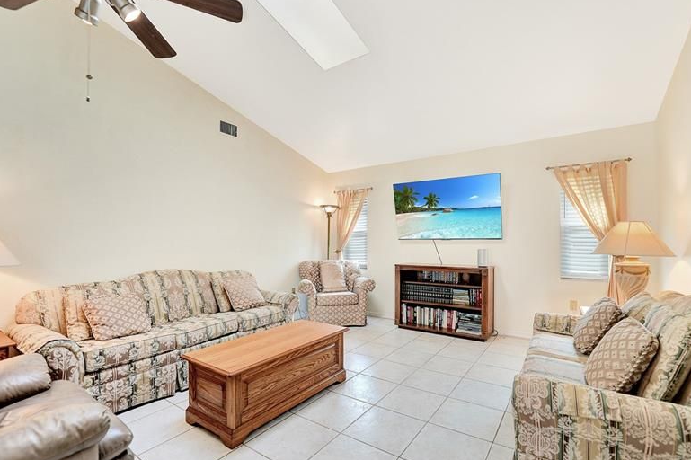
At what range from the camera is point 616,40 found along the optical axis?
2435mm

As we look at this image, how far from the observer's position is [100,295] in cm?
272

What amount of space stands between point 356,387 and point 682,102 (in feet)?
11.3

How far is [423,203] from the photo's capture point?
180 inches

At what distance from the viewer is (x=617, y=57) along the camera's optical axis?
2.58 m

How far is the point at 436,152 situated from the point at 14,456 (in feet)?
15.0

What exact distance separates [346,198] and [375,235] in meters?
0.82

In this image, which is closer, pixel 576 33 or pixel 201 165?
pixel 576 33

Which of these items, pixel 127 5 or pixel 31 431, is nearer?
pixel 31 431

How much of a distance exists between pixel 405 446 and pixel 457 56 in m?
3.10

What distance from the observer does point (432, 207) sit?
4.50 metres

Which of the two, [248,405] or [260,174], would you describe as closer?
[248,405]

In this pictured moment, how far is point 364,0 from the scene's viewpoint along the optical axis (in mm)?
2481

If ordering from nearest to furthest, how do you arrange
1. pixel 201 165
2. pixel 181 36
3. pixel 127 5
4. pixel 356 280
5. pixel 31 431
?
1. pixel 31 431
2. pixel 127 5
3. pixel 181 36
4. pixel 201 165
5. pixel 356 280

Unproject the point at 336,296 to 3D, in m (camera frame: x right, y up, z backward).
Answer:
(-0.11, -0.97, -4.45)

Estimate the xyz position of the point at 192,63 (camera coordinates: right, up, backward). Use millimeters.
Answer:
(-1646, 1796, -3556)

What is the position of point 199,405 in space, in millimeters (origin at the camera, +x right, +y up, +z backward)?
(-972, -1185, -2071)

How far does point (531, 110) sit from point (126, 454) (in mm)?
4211

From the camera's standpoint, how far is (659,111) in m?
3.04

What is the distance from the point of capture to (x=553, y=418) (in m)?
1.23

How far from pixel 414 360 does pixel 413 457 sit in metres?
1.48

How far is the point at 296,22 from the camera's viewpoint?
2.88 meters

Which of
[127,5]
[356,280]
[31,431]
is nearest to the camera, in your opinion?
[31,431]
